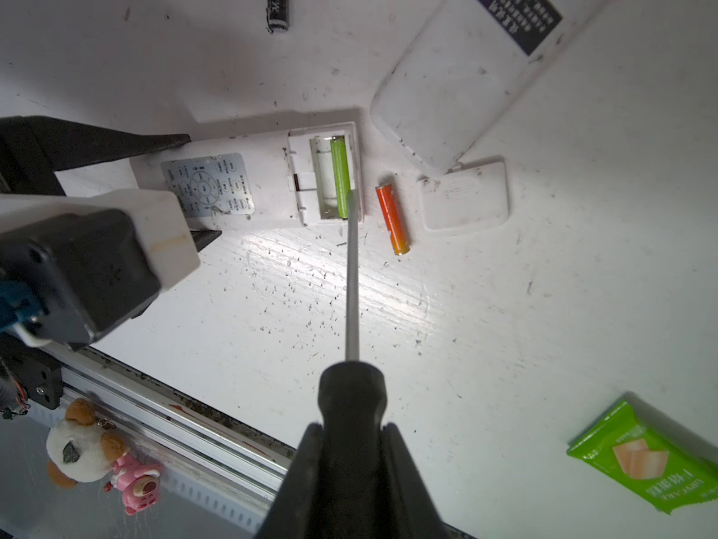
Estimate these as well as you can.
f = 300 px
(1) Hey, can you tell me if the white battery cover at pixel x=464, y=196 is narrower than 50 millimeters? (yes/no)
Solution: Yes
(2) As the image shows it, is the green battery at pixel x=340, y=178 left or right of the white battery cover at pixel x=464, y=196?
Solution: left
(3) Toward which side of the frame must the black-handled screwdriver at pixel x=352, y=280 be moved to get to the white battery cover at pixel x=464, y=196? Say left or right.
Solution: right
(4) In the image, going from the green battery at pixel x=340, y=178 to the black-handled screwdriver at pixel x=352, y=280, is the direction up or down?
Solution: down
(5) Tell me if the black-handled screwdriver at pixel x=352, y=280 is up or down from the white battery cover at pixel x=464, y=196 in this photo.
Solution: down
